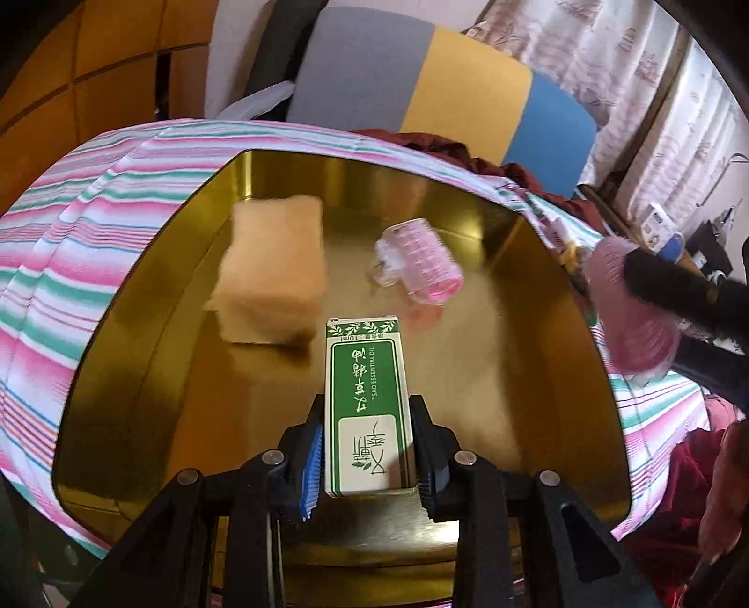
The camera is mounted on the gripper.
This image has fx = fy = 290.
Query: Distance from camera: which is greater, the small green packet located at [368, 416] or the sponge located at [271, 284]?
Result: The sponge, by depth.
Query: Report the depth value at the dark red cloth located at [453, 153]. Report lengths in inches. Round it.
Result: Looks like 24 in.
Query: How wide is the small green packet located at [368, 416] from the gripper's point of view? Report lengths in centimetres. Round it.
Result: I'd put it at 3 cm.
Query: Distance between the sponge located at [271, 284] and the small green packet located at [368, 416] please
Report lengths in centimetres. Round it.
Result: Around 8 cm.
